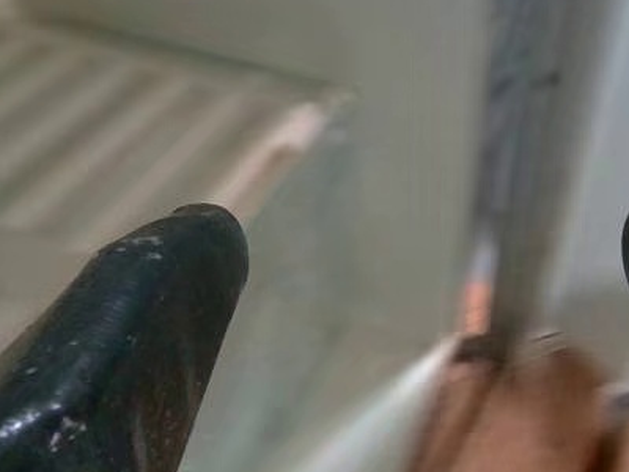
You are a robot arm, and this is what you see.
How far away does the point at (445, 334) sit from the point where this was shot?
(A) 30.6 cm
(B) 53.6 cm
(B) 53.6 cm
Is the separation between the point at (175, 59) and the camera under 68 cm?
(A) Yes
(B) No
(A) Yes
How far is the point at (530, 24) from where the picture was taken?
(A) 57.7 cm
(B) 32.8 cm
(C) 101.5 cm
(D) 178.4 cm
(B) 32.8 cm
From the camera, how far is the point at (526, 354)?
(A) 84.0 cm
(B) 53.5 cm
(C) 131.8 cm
(B) 53.5 cm
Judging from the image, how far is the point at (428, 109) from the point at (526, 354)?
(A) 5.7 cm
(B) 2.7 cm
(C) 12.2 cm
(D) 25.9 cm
(D) 25.9 cm
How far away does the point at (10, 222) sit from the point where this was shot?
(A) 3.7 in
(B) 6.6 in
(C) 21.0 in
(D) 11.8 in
(D) 11.8 in
